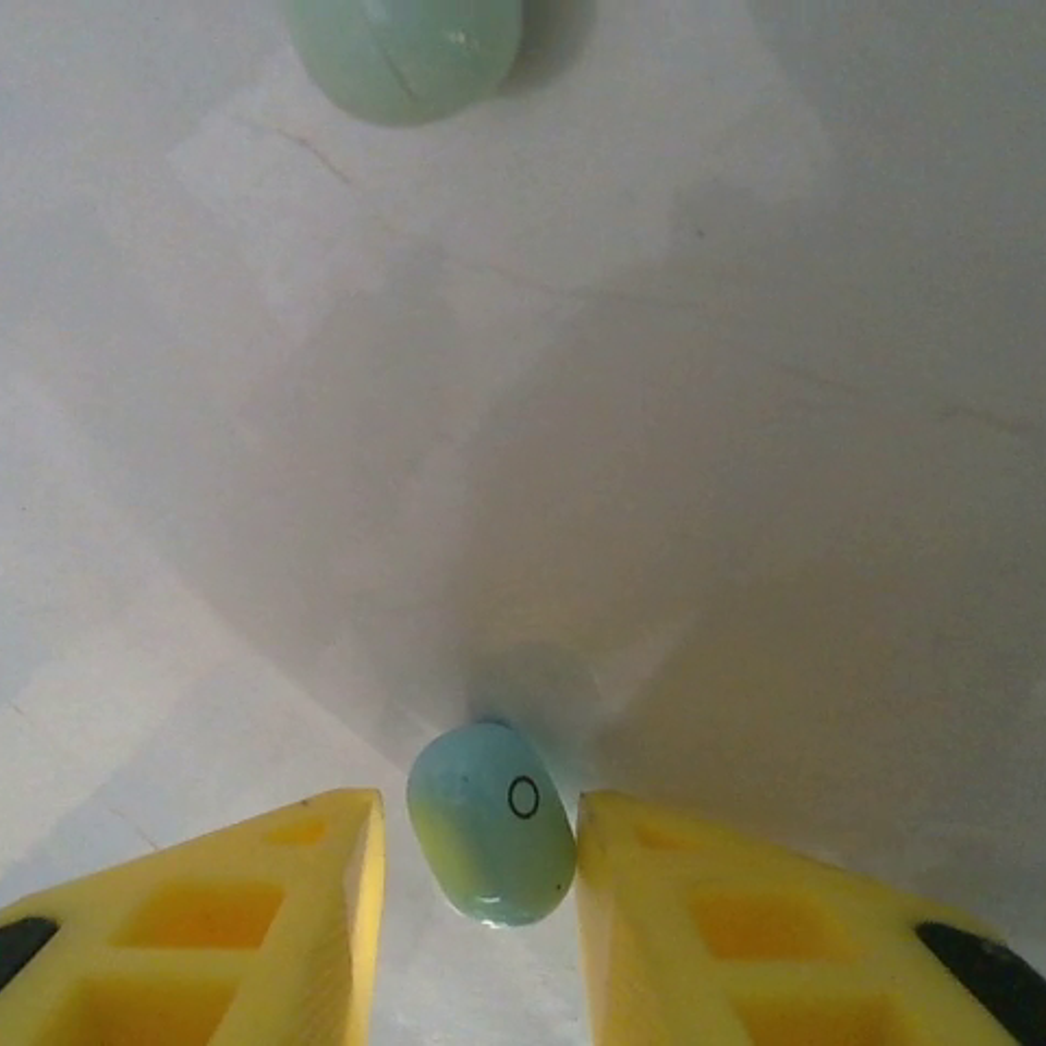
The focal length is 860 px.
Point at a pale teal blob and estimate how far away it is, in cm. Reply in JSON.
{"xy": [484, 805], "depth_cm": 8.6}
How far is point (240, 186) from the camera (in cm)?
7.3
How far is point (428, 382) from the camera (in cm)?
7.5
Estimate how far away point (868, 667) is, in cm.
7.2
